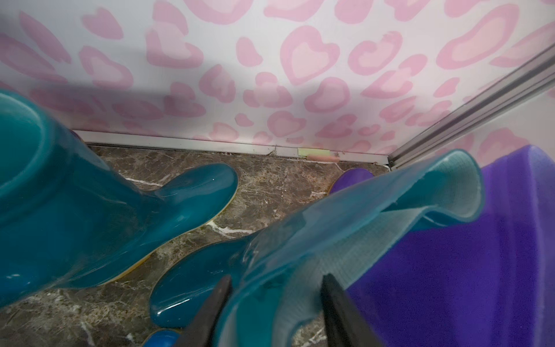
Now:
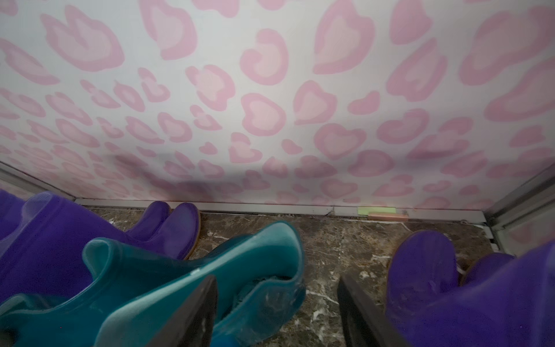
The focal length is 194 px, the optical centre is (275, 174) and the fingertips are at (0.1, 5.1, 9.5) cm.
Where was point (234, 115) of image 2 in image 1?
out of view
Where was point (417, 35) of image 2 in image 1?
out of view
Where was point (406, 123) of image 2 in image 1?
[379, 49]
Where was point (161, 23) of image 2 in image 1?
out of view
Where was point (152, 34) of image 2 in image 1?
out of view
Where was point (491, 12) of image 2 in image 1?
out of view
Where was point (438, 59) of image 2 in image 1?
out of view
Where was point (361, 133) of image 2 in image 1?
[335, 51]
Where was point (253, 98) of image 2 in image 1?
out of view
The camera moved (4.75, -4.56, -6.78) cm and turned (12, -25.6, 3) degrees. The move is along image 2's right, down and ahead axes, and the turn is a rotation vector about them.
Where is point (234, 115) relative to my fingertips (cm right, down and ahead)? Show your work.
Same point in image 1: out of view, so can't triangulate
Estimated depth ≈ 29.0 cm
Right of the camera ≈ -6.0 cm
Down from the camera ≈ -8.2 cm
From the fingertips = (right, down, depth) - fingertips = (-6.0, -8.2, 29.0) - (0.1, 5.1, 9.5) = (-6.1, -13.3, 19.5) cm
Between the fingers? no
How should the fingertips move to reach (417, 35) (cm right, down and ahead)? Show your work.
Same point in image 1: out of view, so can't triangulate
Estimated depth ≈ 18.0 cm
Right of the camera ≈ 13.2 cm
Down from the camera ≈ -12.0 cm
From the fingertips = (right, down, depth) - fingertips = (13.2, -12.0, 18.0) - (0.1, 5.1, 9.5) = (13.1, -17.1, 8.5) cm
Between the fingers? no
